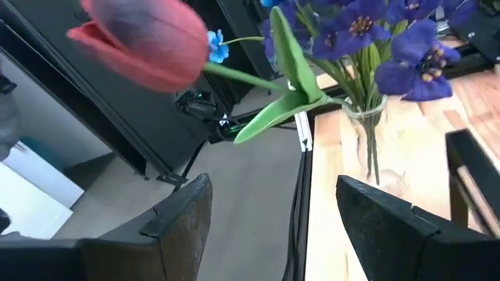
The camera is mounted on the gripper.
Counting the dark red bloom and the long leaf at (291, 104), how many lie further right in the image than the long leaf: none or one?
none
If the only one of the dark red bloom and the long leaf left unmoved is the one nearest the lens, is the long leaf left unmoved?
no
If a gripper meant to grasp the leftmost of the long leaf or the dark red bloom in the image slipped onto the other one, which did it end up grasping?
the long leaf
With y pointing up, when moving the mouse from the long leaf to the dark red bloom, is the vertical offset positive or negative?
positive
